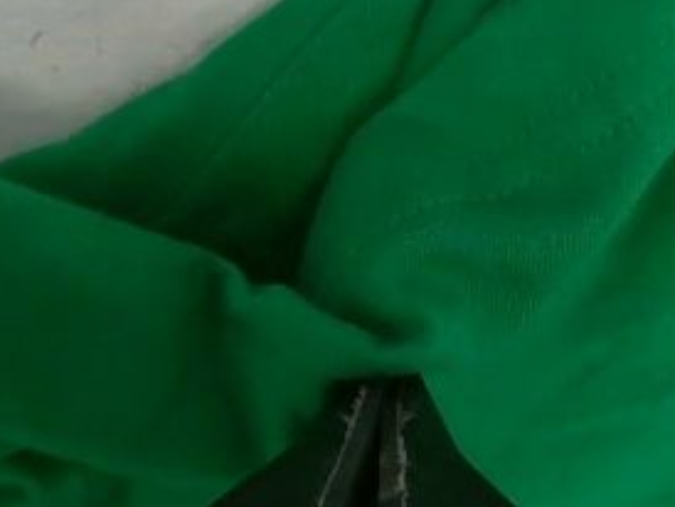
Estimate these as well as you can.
Pixel (506, 82) is how far from the camera? (in centimeters)
14.1
Please report the distance between the lens and pixel (560, 360). (in centimeters)
17.6
what is distance of pixel (75, 146) to the camera
(in centimeters)
15.0
the camera and pixel (407, 222) more than 20 cm apart?
nope
Distance of pixel (442, 210) relative to pixel (407, 222)? (in centimeters)
0.5
